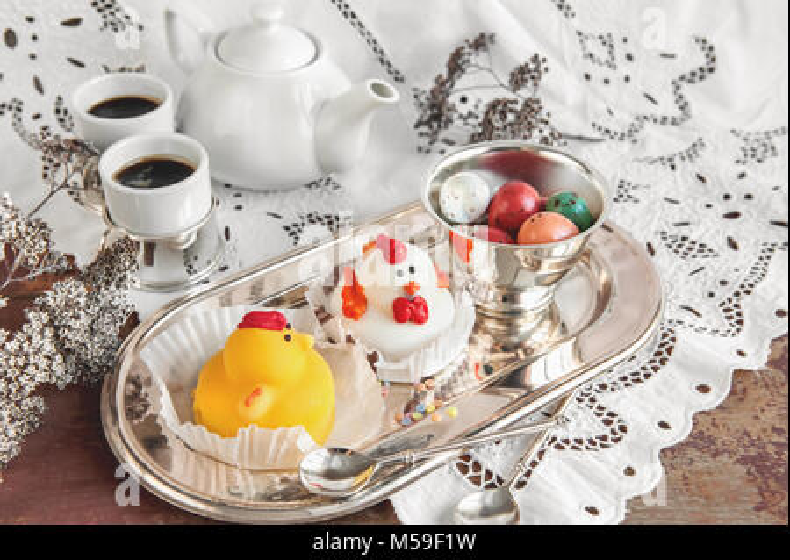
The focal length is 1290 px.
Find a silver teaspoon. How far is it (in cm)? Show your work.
Position in the image: (364, 466)
Edge pixels: (301, 478), (559, 420)
Size in pixels = √((559 - 301)² + (478 - 420)²) = 264 px
Actual size ≈ 12.9 cm
Depth = focal length × actual size / size in pixels = 1290 × 12.9 / 264 = 63.0 cm
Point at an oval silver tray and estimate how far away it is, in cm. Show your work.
Position in the image: (481, 399)
Edge pixels: (113, 446), (660, 304)
Size in pixels = √((660 - 113)² + (446 - 304)²) = 565 px
Actual size ≈ 30.6 cm
Depth = focal length × actual size / size in pixels = 1290 × 30.6 / 565 = 69.9 cm
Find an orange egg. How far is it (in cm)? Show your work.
Position in the image: (546, 229)
Edge pixels: (518, 234), (574, 225)
Size in pixels = √((574 - 518)² + (234 - 225)²) = 57 px
Actual size ≈ 3.1 cm
Depth = focal length × actual size / size in pixels = 1290 × 3.1 / 57 = 70.2 cm
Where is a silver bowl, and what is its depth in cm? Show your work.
Position in the image: (515, 264)
Edge pixels: (502, 322), (527, 143)
Size in pixels = √((527 - 502)² + (322 - 143)²) = 181 px
Actual size ≈ 10.3 cm
Depth = focal length × actual size / size in pixels = 1290 × 10.3 / 181 = 73.4 cm
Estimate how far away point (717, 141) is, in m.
0.909
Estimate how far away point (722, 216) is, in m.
0.844
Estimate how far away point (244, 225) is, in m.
0.802
